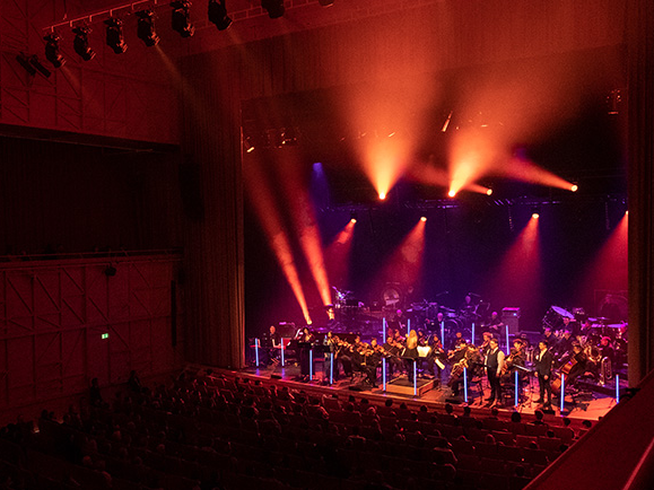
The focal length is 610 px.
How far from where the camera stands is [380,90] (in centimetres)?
1785

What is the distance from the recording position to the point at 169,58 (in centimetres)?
2046

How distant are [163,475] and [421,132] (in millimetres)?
12940

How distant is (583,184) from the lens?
18733 mm

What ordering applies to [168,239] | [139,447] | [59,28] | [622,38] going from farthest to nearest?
[168,239] → [59,28] → [622,38] → [139,447]

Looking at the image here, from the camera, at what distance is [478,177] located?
65.8 feet

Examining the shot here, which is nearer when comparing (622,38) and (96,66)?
(622,38)

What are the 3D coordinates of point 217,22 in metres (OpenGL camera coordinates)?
(-2.11, 4.30, -11.66)

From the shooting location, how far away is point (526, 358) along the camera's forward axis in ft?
50.2

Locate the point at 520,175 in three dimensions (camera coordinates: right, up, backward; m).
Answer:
(6.16, 2.21, -19.32)

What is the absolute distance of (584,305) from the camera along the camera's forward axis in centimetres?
2138

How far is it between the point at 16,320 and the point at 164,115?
7994 millimetres

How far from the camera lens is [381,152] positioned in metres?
20.5

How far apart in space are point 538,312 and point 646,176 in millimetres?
10086

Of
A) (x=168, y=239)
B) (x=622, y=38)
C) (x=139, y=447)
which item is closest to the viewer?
(x=139, y=447)

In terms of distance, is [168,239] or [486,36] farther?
[168,239]

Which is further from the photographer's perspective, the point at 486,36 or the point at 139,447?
the point at 486,36

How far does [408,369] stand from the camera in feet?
53.8

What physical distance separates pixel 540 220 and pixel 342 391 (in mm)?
10443

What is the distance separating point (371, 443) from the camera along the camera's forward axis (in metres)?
9.89

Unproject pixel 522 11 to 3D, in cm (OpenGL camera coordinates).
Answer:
(458, 547, -1422)

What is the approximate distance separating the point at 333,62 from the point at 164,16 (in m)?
5.80

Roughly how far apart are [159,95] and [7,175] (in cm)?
538
